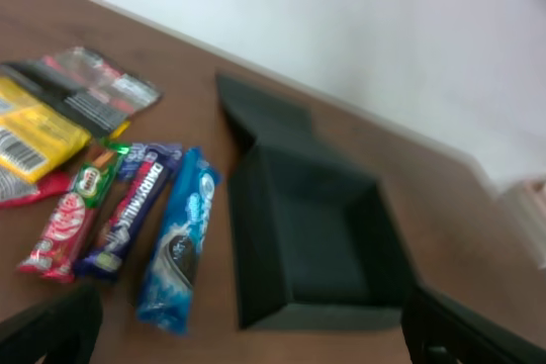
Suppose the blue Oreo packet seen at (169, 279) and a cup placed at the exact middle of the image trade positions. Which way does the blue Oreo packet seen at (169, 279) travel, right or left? right
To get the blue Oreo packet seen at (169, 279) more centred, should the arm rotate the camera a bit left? yes
